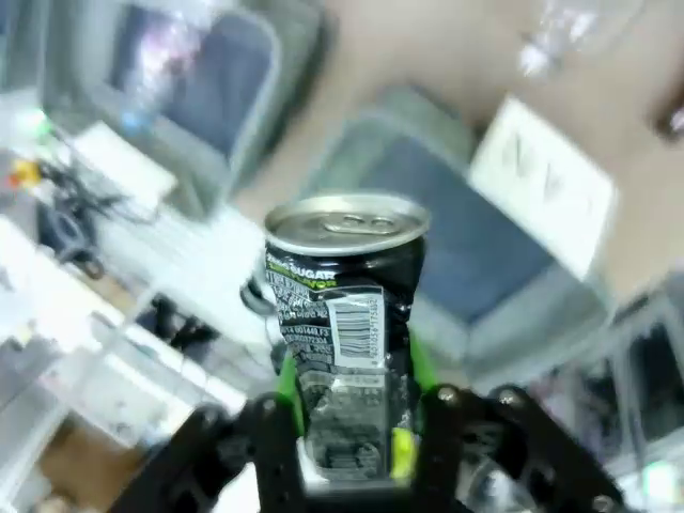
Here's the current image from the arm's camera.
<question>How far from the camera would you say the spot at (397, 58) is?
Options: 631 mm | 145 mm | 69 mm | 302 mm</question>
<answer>302 mm</answer>
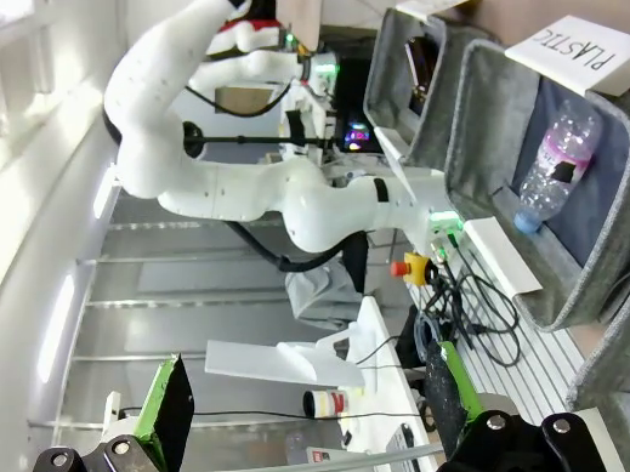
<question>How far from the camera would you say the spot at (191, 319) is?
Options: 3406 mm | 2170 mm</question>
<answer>3406 mm</answer>
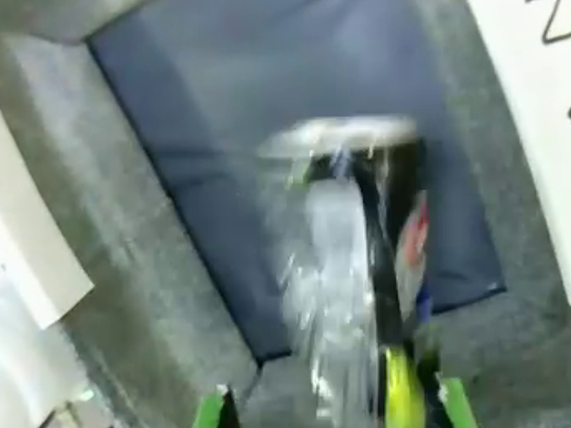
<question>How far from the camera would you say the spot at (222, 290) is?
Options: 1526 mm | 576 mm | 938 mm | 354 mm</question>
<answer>354 mm</answer>
